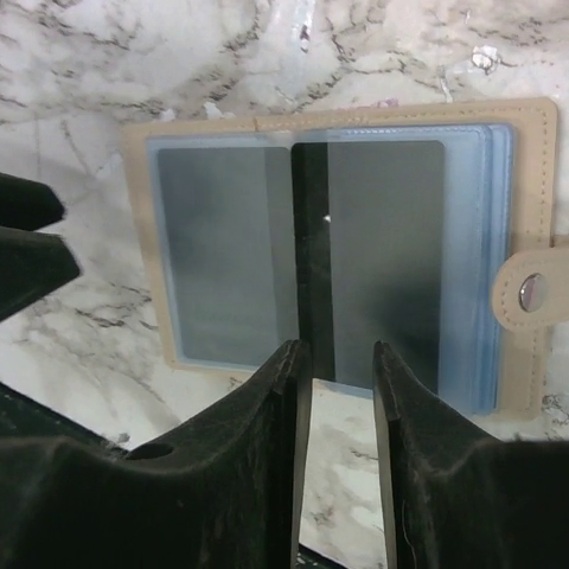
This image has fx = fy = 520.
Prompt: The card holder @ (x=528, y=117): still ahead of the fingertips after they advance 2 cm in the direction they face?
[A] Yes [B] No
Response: [A] Yes

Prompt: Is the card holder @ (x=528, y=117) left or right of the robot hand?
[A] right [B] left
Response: [A] right

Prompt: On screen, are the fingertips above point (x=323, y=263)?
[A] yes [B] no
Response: [B] no

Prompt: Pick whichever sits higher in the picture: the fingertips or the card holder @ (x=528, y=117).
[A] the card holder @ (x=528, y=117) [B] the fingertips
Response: [A] the card holder @ (x=528, y=117)

